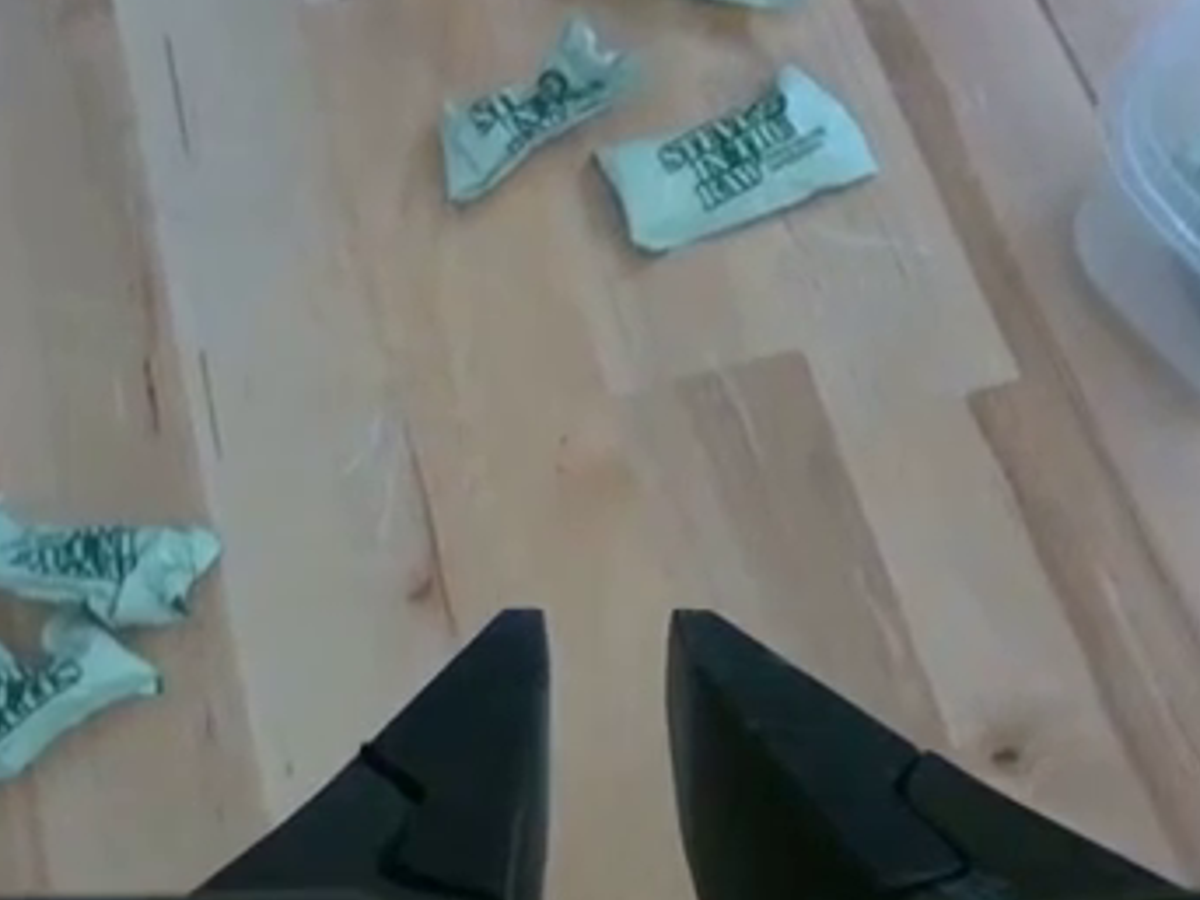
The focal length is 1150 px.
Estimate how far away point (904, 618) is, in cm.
23.1
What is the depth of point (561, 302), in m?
0.256
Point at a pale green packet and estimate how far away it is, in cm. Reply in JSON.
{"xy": [704, 180], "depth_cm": 25.8}
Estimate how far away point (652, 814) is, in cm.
22.1
